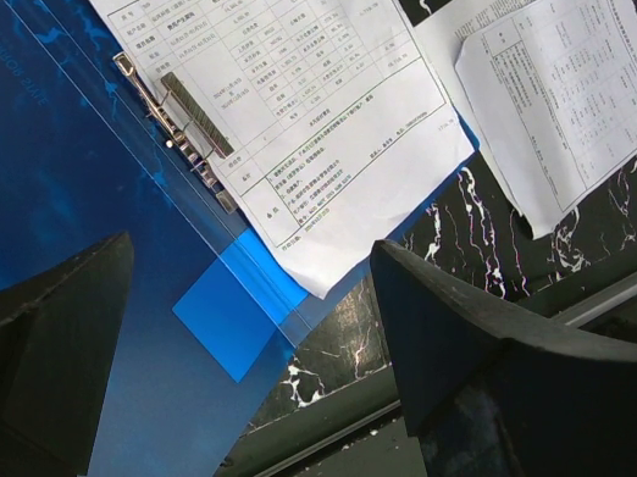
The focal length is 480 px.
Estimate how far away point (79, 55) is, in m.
0.32
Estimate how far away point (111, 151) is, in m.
0.32
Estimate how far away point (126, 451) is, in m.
0.30
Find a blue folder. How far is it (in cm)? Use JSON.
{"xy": [16, 153], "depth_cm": 29.7}
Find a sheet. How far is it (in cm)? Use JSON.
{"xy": [555, 79], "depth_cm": 49.6}
